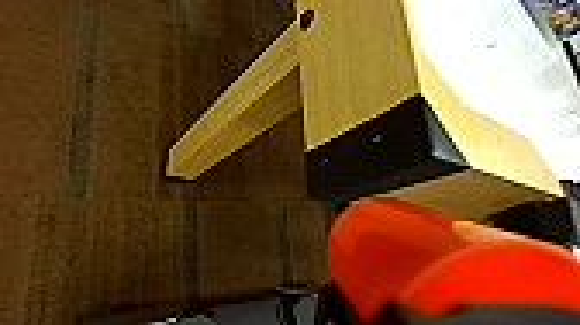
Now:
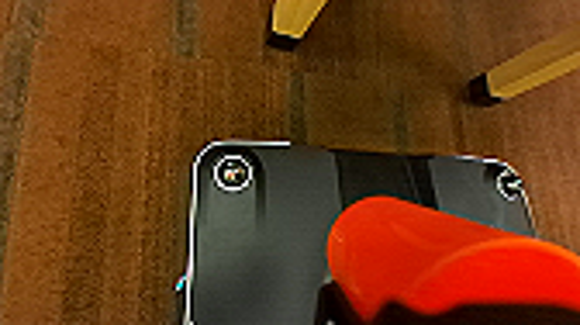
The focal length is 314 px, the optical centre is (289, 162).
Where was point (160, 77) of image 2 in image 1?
[46, 224]
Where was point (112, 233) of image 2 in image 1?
out of view
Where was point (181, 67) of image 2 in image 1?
[70, 210]
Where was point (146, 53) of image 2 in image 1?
[31, 199]
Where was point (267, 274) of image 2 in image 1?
out of view
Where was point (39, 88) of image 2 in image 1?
out of view
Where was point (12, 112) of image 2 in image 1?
out of view
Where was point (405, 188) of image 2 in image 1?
out of view
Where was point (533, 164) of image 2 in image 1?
hidden
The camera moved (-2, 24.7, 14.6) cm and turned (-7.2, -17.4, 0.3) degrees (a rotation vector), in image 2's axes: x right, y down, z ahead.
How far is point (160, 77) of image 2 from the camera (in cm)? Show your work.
In image 1: (46, 224)
Lens distortion: small
Without the rotation = (46, 224) rotated by (7.2, 17.4, -0.3) degrees = (175, 178)
Shift in y = 178 - 77 = 101 px
Pixels from centre = 178 - 162 = 16 px
Depth = (focal length * move down - pixels from centre * move ahead) / shift = (314 * 24.7 - 16 * 14.6) / 101 = (7755.8 - 233.6) / 101 = 7522.2 / 101 = 74.5 cm
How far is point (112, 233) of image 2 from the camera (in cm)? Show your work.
In image 1: out of view, so can't triangulate
Depth: about 65.7 cm
